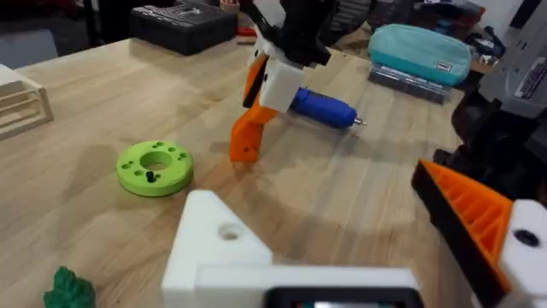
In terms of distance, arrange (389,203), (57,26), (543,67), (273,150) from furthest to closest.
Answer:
1. (57,26)
2. (273,150)
3. (389,203)
4. (543,67)

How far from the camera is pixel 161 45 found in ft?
2.341

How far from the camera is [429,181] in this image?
6.20 inches

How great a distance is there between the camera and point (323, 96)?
0.560 m

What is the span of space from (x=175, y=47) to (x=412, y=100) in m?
0.559

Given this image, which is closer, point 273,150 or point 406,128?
point 273,150

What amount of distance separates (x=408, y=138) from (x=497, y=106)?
0.740ft

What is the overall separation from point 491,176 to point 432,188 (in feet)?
1.021

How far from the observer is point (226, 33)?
818 mm

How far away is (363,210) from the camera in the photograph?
410mm

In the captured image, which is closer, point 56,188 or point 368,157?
point 56,188

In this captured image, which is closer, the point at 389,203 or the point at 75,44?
the point at 389,203

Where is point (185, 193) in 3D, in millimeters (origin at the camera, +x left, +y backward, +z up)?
(104, -376, -44)

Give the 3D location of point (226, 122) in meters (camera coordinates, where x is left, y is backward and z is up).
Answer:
(0.075, -0.516, 0.057)

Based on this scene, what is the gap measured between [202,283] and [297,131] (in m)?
0.439

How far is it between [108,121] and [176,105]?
0.112 metres

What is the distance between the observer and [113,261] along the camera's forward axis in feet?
0.963

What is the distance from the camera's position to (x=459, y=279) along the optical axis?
13.83 inches

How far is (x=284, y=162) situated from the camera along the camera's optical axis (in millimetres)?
461

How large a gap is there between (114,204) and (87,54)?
425mm

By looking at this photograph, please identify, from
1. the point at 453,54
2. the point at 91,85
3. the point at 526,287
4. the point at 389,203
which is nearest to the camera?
the point at 526,287

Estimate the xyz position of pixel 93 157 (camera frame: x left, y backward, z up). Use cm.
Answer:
(22.7, -39.7, -0.1)

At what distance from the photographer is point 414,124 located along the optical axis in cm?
63.7
